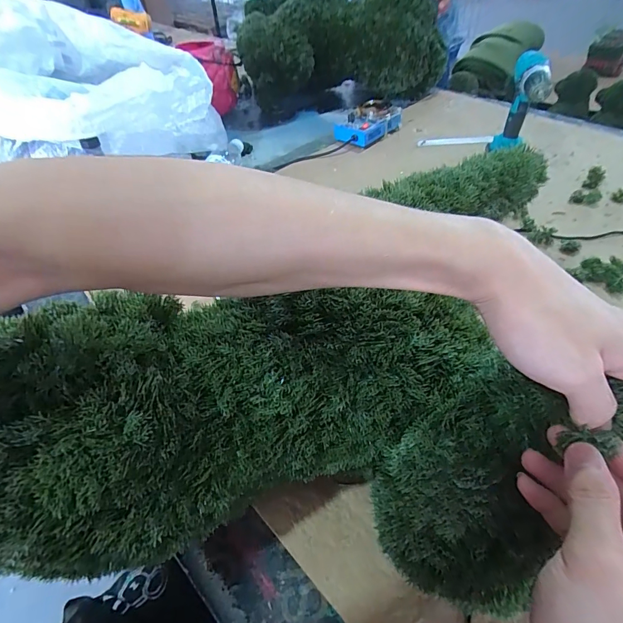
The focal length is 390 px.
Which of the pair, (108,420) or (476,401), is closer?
(108,420)

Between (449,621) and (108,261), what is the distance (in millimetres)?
386

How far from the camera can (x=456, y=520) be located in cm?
25.0

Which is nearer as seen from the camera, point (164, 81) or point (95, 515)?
point (95, 515)

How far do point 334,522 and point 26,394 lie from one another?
0.967 feet

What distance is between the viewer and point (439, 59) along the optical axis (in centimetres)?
104.2

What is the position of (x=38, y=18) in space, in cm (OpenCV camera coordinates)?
(-61.9, -66.3, 88.6)

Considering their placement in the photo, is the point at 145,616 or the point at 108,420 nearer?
the point at 108,420

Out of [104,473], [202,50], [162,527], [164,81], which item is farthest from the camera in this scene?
[202,50]

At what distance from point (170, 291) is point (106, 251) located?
4.0 centimetres

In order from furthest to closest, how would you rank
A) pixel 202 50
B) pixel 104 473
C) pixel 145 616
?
pixel 202 50
pixel 145 616
pixel 104 473

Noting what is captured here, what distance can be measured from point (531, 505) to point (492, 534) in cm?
3.1

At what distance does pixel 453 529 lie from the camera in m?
0.25

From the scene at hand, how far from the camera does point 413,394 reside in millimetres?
291

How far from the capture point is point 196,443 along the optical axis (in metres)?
0.27

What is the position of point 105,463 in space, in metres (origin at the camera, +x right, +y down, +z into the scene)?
(-0.122, 0.090, 0.232)

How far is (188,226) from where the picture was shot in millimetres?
184

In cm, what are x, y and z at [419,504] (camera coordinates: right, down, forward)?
(7.4, 13.1, 26.7)

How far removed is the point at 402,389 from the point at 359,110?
86.7 cm

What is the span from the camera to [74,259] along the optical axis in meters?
0.19

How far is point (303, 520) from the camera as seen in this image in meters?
0.39

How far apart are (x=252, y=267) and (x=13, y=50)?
1.17 metres

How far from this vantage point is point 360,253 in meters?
0.20
